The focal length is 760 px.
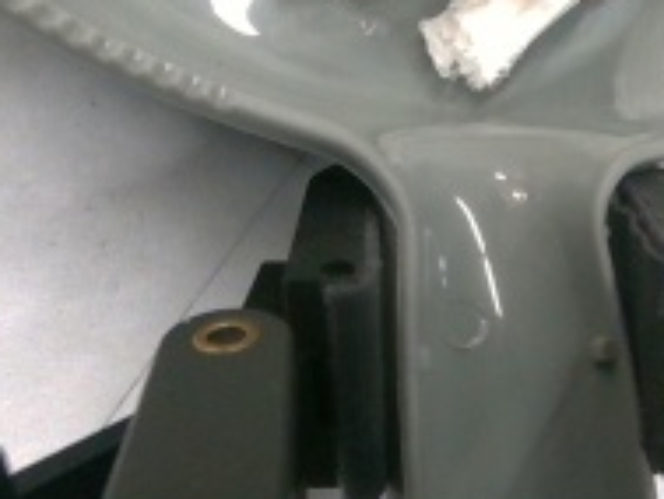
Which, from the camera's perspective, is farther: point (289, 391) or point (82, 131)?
point (82, 131)

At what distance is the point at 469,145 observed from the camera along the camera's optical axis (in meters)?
0.10

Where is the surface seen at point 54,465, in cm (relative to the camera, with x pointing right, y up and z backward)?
(-2.5, -2.0, -7.3)

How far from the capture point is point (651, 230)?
0.09 metres

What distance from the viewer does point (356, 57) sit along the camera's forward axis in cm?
11.1

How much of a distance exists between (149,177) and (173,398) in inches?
1.87

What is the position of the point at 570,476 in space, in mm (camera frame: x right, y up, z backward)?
(26, -25, -80)

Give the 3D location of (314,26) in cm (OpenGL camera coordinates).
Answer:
(-0.2, 3.1, -11.1)

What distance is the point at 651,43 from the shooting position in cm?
11.9

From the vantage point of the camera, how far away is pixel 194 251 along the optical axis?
0.353 ft

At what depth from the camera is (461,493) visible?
79 millimetres

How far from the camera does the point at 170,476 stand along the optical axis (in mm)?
59

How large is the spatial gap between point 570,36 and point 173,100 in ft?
0.21

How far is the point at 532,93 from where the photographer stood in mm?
115

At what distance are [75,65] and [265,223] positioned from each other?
1.28 inches

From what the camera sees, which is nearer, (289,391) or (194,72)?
(289,391)

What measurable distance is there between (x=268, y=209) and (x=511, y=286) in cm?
3.9

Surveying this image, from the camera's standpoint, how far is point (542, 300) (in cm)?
9.0

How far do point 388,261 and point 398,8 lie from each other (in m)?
0.04

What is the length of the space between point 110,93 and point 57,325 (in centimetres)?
3.2

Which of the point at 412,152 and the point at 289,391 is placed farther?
the point at 412,152
